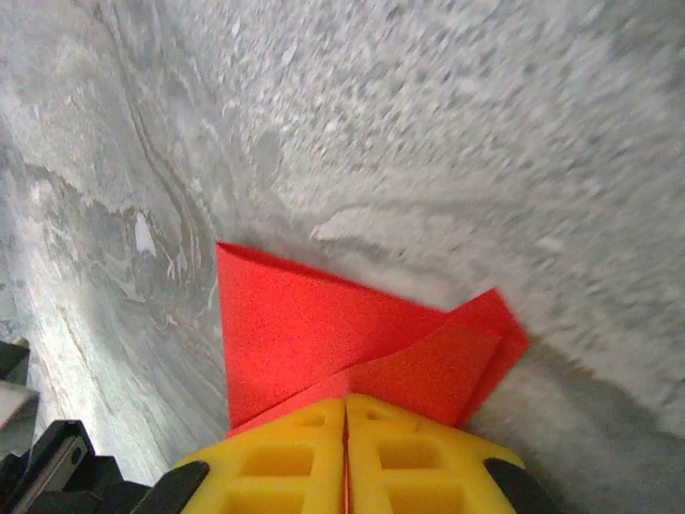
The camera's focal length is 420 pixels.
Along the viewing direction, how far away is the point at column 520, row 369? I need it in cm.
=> 6.6 cm
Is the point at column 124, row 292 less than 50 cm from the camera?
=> Yes
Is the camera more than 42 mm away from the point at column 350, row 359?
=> Yes
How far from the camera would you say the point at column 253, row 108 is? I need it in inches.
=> 4.1 in
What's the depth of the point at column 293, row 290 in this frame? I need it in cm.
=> 10.1 cm
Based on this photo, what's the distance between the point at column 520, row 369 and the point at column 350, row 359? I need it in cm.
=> 3.8 cm
